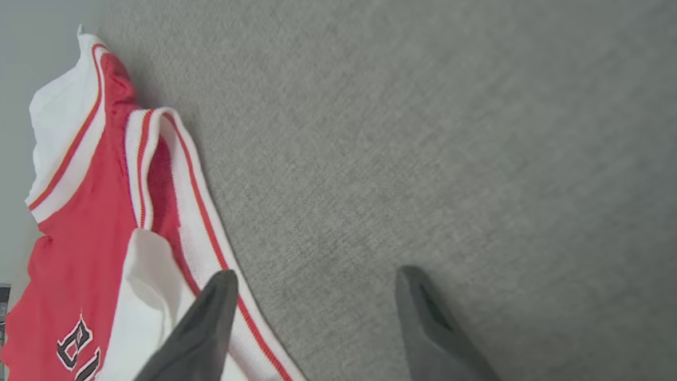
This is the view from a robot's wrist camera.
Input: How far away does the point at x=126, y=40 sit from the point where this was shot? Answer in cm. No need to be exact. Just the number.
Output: 22
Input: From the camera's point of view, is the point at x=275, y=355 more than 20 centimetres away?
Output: Nope.
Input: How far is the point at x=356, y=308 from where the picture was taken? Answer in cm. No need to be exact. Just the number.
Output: 9
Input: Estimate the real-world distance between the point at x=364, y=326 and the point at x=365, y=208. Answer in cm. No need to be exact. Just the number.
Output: 3
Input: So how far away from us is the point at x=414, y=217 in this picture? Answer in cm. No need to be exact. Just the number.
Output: 8
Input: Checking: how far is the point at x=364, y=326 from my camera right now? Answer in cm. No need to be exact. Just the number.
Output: 9
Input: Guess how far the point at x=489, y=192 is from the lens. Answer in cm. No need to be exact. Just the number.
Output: 8
